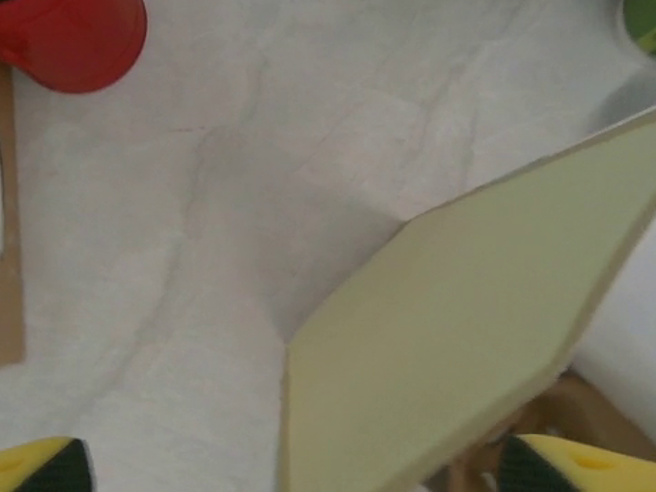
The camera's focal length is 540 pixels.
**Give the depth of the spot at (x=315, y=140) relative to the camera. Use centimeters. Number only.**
35.0

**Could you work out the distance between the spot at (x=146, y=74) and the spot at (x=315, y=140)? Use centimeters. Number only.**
11.9

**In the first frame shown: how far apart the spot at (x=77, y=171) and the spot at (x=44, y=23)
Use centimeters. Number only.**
10.6

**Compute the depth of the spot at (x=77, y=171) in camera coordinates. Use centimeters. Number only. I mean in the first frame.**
33.9

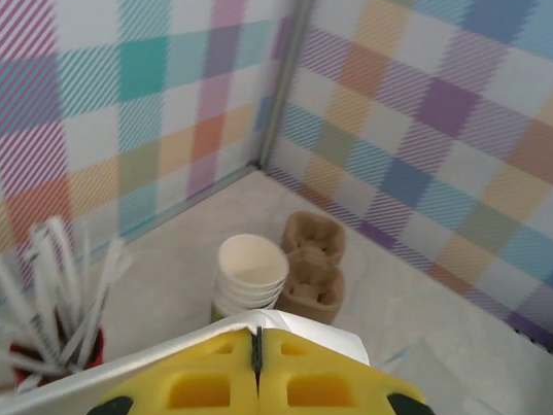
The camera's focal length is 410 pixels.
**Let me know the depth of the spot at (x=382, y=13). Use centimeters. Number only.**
74.9

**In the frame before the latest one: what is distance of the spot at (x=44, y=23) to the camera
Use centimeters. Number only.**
25.5

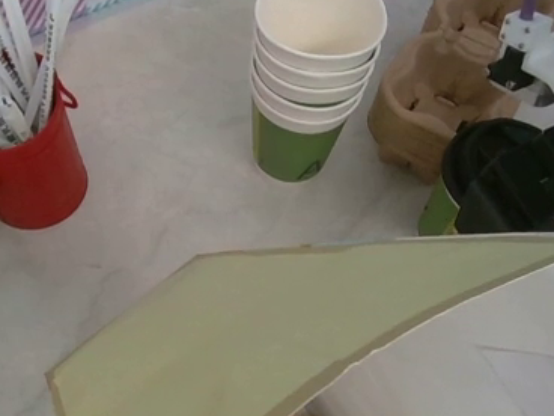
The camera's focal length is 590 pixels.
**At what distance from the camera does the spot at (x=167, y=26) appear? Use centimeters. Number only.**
63.1

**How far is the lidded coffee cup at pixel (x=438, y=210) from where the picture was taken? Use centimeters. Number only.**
46.8

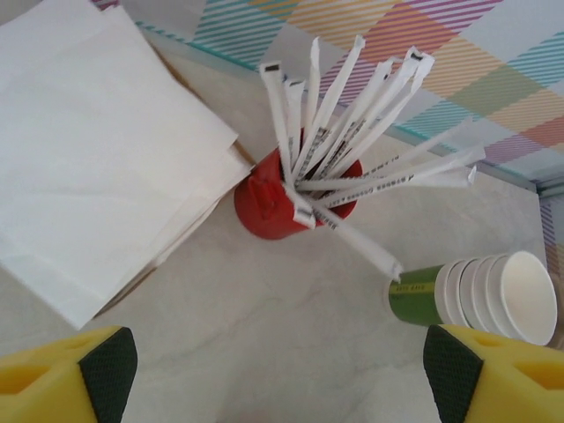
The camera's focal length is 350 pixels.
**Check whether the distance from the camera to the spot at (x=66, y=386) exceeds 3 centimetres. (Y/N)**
Y.

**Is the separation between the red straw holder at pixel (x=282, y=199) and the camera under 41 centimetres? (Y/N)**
Y.

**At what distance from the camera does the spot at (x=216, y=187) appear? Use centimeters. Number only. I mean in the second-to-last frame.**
53.5

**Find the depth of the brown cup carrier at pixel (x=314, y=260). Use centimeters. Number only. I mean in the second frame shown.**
66.3

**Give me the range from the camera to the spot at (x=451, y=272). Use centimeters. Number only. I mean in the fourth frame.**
37.7

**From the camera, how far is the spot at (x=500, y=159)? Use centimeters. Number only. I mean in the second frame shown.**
74.1

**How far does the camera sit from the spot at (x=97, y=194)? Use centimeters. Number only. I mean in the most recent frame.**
28.2

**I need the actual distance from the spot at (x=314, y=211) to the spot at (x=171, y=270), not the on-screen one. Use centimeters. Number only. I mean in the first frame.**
9.9

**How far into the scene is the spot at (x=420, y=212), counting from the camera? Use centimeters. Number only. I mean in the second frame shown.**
87.0

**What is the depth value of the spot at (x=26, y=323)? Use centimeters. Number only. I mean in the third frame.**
44.9

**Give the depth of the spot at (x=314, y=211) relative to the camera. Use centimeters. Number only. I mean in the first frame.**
34.7

